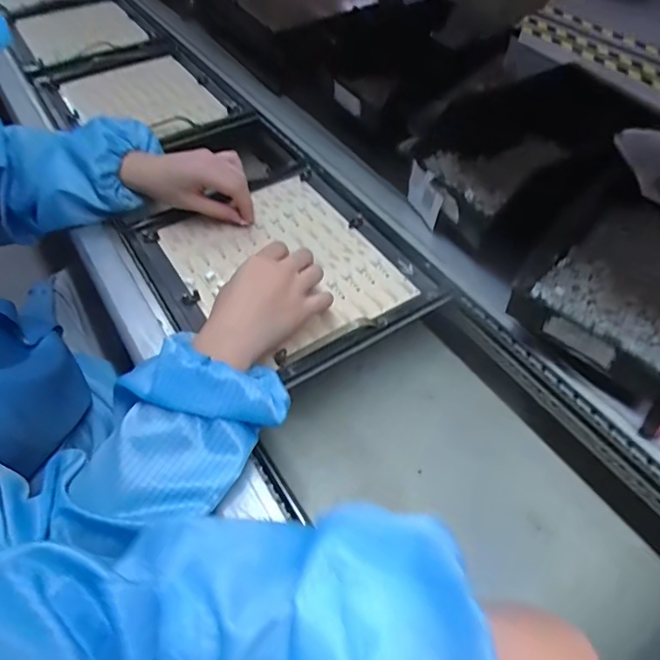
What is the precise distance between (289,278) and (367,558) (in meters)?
0.269

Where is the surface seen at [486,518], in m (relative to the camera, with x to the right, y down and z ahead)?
(0.161, 0.193, 0.508)

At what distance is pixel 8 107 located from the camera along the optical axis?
2.569 feet

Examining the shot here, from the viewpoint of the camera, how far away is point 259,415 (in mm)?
401

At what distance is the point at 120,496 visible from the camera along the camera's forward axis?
371 mm

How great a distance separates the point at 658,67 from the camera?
2.234 metres

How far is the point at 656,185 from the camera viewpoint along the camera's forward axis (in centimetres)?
46.8

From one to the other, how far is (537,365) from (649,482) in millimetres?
136

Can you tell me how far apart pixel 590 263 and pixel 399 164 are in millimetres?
279

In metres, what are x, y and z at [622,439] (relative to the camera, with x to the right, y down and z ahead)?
(0.259, 0.097, 0.438)

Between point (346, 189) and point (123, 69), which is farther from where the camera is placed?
point (123, 69)

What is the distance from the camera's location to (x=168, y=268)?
57.9 cm

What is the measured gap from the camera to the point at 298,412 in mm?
568

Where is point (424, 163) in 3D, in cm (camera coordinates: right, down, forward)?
(11.1, -19.5, 58.1)

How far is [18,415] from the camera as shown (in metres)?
0.505

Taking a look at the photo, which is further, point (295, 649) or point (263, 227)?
point (263, 227)

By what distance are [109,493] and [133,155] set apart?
0.393 metres

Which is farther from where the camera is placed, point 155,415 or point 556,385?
point 556,385

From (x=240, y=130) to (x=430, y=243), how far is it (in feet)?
1.221

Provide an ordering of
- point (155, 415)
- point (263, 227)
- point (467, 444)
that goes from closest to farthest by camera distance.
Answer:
point (155, 415) → point (467, 444) → point (263, 227)

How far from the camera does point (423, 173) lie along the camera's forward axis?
1.886ft

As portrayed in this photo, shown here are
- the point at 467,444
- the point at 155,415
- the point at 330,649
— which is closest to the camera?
the point at 330,649

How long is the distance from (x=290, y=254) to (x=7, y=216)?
41.4 cm
